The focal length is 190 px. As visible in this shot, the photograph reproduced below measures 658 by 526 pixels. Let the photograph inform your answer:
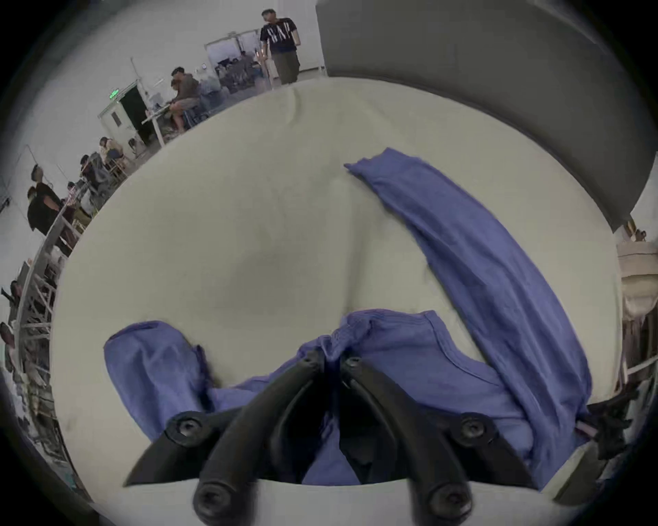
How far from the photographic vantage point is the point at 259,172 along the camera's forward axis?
0.255 m

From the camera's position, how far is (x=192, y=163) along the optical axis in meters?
0.339

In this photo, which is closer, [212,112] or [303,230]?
[303,230]

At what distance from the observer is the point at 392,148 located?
247 mm

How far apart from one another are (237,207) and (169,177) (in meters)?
0.323

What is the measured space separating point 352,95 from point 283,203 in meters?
0.497

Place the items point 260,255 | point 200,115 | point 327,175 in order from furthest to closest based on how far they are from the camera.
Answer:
point 200,115 → point 327,175 → point 260,255

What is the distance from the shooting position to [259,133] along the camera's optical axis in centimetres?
34.5

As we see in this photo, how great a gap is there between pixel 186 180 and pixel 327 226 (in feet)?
1.082

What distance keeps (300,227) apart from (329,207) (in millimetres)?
37

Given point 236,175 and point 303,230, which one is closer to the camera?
point 303,230

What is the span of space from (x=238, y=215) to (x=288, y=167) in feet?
0.327

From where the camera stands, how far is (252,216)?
20.9cm

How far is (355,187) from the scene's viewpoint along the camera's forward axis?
0.212 metres

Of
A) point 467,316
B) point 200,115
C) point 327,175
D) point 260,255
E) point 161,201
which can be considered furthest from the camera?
point 200,115

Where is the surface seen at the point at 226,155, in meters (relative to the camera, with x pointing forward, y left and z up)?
(0.312, 0.203, 0.212)

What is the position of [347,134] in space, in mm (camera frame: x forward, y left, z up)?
(282, -31, 217)

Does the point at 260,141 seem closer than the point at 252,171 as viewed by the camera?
No

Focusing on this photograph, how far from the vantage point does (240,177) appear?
25.7cm

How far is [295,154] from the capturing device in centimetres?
26.5

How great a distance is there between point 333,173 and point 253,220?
114 millimetres

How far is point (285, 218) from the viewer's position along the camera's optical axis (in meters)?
0.200

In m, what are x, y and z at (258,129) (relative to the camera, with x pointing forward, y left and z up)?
(0.360, 0.162, 0.308)
